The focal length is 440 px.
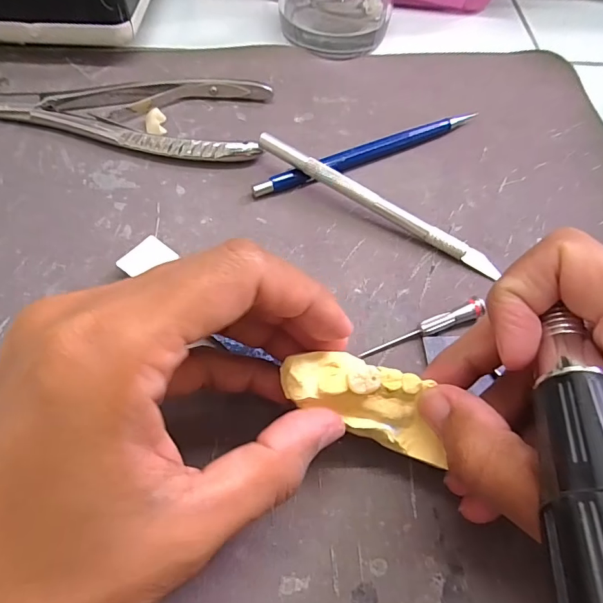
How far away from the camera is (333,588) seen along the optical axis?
5.54 inches

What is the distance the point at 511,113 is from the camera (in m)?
0.269

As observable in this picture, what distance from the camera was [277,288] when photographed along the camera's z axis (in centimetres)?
11.6

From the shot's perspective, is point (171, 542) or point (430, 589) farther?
point (430, 589)

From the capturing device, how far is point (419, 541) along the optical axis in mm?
149

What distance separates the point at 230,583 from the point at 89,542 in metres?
0.062

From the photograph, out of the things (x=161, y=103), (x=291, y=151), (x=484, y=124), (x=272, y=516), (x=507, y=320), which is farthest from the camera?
(x=484, y=124)

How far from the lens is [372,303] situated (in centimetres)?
19.6

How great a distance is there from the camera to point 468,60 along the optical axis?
300 millimetres

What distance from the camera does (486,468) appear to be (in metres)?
0.119

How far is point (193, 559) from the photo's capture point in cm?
11.0

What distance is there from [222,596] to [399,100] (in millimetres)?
269

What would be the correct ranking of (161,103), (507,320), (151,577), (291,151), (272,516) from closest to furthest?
(151,577) → (507,320) → (272,516) → (291,151) → (161,103)

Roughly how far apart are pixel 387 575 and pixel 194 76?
26.2 centimetres

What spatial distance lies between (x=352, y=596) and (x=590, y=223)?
205 mm

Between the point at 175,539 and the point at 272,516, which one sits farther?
the point at 272,516

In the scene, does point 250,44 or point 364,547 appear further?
point 250,44

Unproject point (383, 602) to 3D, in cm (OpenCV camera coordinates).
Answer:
(2.6, 9.5, 14.0)

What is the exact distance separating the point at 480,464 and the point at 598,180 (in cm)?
19.9

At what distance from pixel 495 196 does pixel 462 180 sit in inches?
0.75

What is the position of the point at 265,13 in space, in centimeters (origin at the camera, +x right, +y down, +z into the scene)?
(-2.2, -17.9, 27.3)

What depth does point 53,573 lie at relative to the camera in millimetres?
93

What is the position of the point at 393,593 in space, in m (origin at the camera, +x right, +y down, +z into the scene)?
(0.030, 0.093, 0.141)
